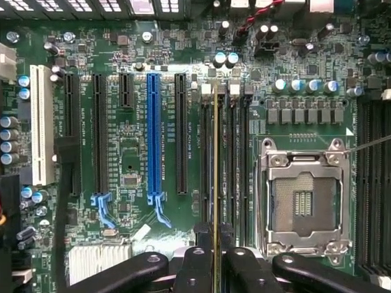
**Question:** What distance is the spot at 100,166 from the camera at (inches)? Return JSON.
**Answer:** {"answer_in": 8.1}

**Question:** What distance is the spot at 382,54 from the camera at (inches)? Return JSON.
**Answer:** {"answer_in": 8.3}

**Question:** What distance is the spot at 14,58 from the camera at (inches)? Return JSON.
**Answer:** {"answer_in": 8.1}

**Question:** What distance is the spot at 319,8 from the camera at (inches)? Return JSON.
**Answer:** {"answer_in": 7.3}

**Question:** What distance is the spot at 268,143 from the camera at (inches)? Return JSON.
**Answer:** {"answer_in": 8.5}

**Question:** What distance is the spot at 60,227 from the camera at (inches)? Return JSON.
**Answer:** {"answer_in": 8.0}

